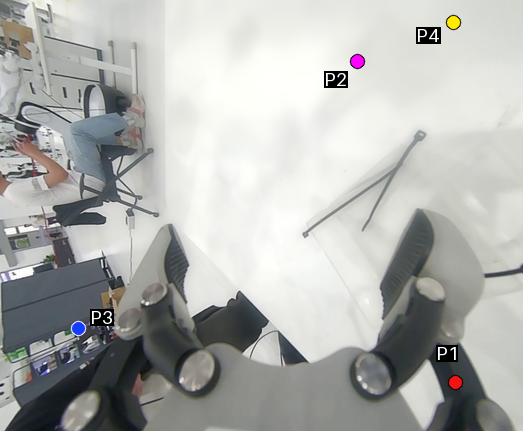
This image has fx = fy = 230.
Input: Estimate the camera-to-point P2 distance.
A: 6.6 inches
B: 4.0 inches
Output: A
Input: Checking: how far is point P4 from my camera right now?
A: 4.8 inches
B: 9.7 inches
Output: A
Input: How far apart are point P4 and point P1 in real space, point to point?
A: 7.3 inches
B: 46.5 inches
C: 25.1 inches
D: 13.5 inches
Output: A
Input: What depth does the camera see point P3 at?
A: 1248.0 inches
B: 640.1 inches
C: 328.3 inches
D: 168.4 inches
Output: D
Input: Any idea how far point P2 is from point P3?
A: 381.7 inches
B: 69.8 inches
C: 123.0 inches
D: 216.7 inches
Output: D
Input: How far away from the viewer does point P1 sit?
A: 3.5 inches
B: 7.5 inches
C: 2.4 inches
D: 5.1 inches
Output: C
